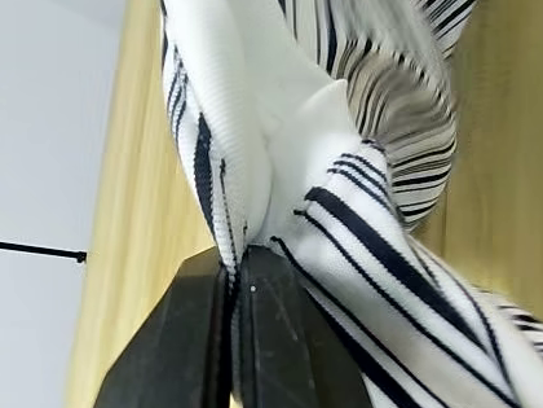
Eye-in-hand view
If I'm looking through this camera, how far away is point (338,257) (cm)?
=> 9.0
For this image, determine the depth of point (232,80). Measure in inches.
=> 3.1
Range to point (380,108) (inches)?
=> 6.1
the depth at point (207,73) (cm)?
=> 7.8
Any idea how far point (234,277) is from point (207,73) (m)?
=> 0.041
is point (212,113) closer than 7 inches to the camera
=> Yes.
